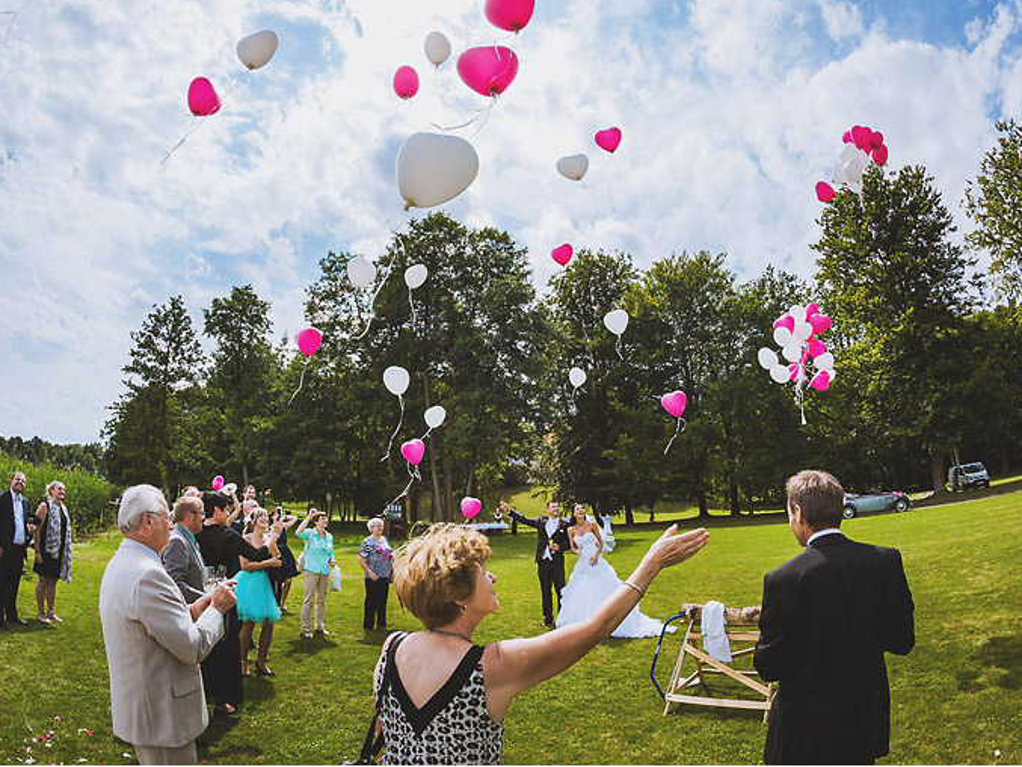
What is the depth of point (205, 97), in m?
5.449
